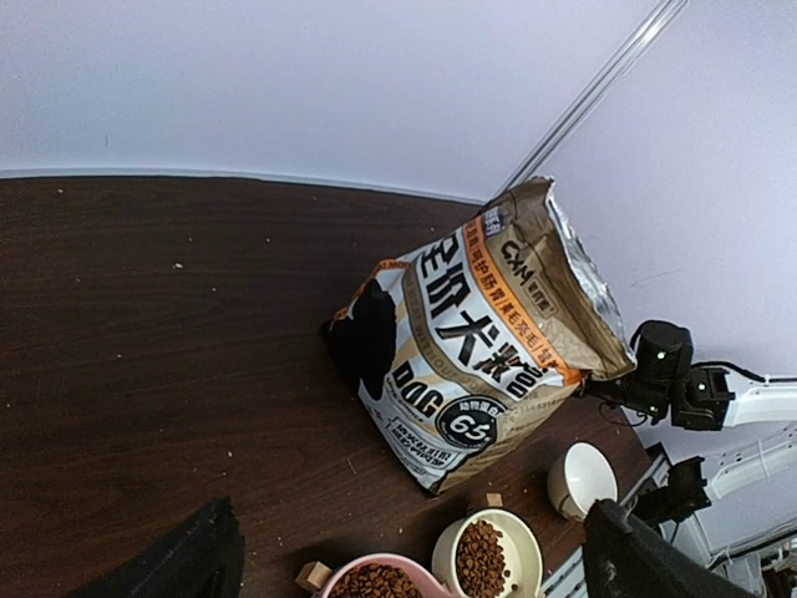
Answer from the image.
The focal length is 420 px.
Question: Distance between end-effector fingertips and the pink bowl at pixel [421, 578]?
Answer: 31.3 centimetres

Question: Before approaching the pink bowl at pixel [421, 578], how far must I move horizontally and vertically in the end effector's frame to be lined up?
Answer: 0.9 centimetres right, 27.9 centimetres down

